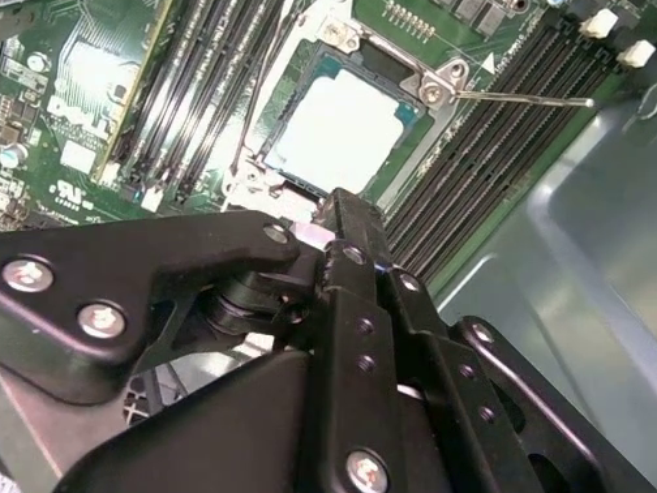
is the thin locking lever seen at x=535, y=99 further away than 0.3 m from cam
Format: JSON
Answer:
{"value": false}
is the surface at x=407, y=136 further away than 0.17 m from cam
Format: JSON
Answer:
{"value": true}
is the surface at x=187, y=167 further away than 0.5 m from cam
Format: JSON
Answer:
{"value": false}
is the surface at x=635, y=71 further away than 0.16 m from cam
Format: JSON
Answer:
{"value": true}
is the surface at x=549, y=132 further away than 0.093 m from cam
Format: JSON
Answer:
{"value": true}
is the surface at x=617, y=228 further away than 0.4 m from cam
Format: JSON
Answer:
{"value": false}
